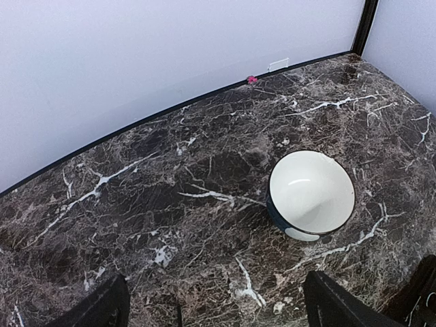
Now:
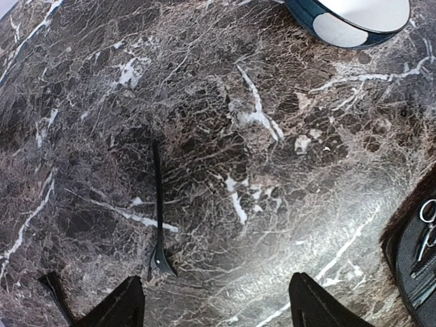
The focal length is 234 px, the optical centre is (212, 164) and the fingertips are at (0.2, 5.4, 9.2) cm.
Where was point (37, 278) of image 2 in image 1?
out of view
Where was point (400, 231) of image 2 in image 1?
out of view
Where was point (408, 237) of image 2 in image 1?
out of view
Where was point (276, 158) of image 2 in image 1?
[260, 317]
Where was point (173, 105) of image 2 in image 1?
[192, 283]
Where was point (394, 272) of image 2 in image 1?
out of view
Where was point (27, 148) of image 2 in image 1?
[75, 287]
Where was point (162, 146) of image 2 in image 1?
[183, 309]
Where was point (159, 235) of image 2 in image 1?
out of view
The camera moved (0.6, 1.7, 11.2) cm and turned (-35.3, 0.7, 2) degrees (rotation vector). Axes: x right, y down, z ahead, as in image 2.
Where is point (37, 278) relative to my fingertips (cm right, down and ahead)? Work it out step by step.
Same point in image 1: out of view, so can't triangulate
Depth ≈ 18.5 cm
Right of the camera ≈ -19.1 cm
Down from the camera ≈ 12.6 cm
From the fingertips = (right, down, depth) - fingertips = (-19.1, 12.6, 18.5) - (0.2, 5.4, 9.2) = (-19.3, 7.2, 9.3) cm
Between the fingers? no
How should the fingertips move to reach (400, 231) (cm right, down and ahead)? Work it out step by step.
Same point in image 1: out of view, so can't triangulate
Depth ≈ 16.6 cm
Right of the camera ≈ 18.0 cm
Down from the camera ≈ 6.5 cm
From the fingertips = (right, down, depth) - fingertips = (18.0, 6.5, 16.6) - (0.2, 5.4, 9.2) = (17.8, 1.1, 7.4) cm
Between the fingers? no
